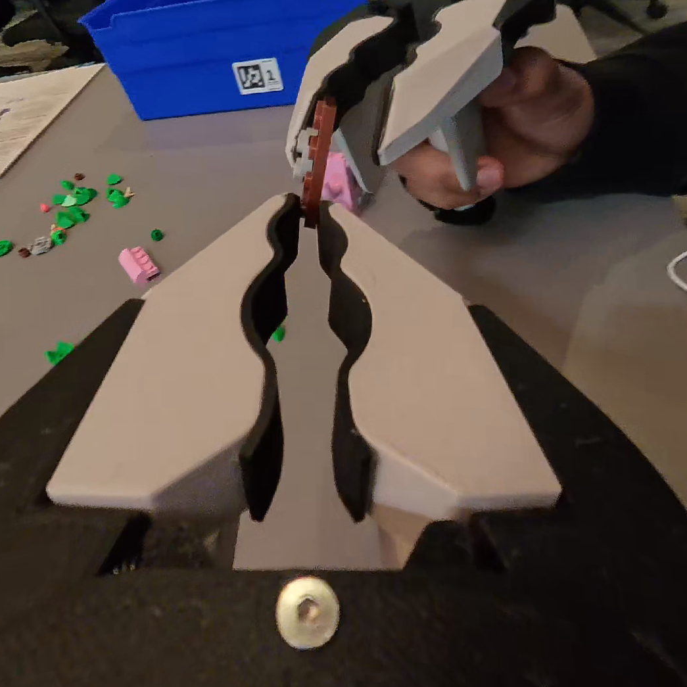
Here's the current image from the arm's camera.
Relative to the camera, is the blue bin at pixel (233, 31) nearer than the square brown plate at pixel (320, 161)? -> no
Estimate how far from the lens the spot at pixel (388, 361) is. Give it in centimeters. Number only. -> 9
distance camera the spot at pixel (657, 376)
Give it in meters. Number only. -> 0.23
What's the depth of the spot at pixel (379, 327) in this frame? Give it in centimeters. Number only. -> 9
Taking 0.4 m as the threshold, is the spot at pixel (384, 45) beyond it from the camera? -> no
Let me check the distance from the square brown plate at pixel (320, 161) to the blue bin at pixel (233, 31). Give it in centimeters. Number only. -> 35
